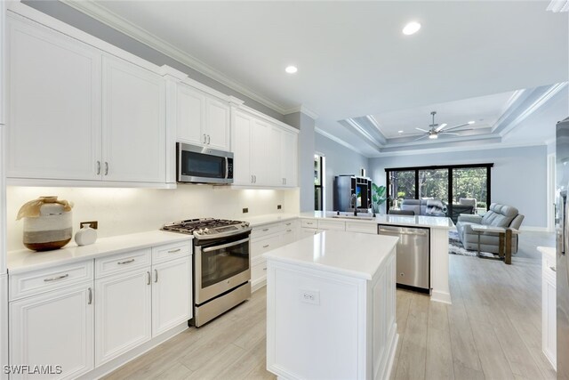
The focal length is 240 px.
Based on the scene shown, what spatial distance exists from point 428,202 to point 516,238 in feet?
11.1

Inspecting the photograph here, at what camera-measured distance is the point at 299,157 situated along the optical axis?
14.6ft

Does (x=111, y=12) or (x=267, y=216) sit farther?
(x=267, y=216)

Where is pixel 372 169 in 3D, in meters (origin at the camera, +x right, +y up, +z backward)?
(3.82, 0.89, -10.30)

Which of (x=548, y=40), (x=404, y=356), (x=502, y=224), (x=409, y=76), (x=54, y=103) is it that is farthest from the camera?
(x=502, y=224)

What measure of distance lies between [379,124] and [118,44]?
643cm

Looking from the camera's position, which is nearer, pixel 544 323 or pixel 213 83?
pixel 544 323

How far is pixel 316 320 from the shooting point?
58.0 inches

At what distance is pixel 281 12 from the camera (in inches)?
82.0

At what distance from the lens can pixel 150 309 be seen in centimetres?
202

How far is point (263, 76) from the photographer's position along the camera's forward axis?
327cm

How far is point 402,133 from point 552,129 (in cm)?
338

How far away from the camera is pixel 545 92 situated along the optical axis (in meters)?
4.12

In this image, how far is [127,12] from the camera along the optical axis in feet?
6.94

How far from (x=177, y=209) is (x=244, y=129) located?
1.40m

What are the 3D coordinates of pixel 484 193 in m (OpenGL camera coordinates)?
(7.01, -0.12, -8.24)

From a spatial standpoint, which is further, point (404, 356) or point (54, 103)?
point (404, 356)

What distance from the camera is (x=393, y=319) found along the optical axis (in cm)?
216

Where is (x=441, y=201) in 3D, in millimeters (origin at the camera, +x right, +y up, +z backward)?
(5859, -432, -8805)

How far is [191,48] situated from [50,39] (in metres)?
1.28

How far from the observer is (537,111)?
184 inches

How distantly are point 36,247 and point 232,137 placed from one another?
2097mm

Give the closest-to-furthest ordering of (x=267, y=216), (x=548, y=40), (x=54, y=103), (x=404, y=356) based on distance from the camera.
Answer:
(x=54, y=103)
(x=404, y=356)
(x=548, y=40)
(x=267, y=216)
